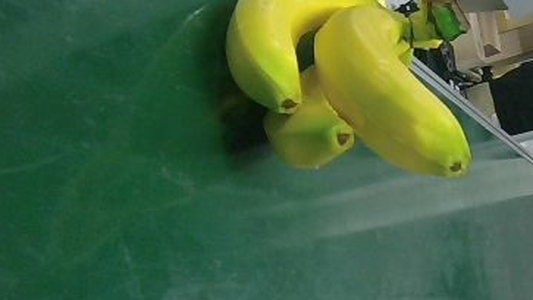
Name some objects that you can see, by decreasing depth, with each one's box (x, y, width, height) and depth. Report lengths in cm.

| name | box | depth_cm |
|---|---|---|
| yellow banana bunch | [264, 66, 90, 102] | 39.0 |
| yellow banana bunch | [316, 4, 154, 172] | 38.0 |

